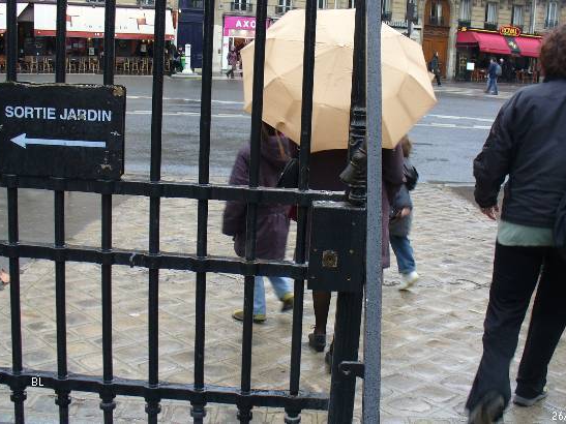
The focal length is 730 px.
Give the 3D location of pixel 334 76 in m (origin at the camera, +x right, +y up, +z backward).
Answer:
(0.25, 0.66, -3.52)

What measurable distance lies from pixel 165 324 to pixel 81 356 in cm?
76

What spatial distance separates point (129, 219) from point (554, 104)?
544 centimetres

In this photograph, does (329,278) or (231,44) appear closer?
(329,278)

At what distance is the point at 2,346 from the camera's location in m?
4.50

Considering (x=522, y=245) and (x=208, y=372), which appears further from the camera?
(x=208, y=372)

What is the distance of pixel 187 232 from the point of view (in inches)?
296

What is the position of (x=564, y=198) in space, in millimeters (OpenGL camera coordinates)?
(1349, 67, -3491)

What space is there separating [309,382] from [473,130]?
15.6 metres

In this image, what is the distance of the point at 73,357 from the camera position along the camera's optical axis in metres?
4.39

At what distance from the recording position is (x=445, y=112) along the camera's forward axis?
23942 mm

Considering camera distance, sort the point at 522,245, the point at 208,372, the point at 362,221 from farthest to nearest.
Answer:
the point at 208,372 > the point at 522,245 > the point at 362,221

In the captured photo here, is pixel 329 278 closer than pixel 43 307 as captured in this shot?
Yes

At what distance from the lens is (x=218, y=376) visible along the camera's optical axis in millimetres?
4223

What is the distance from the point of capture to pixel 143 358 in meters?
4.44

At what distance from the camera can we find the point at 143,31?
36.2 metres

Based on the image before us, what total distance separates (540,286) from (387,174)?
1.14 meters

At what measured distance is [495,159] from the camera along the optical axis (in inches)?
144

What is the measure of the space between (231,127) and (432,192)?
22.6 ft

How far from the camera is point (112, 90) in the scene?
101 inches

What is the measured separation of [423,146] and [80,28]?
2231 centimetres

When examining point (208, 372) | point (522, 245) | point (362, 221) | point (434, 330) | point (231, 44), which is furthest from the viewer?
point (231, 44)

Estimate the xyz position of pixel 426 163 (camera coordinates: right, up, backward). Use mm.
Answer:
(2661, 890, -13479)
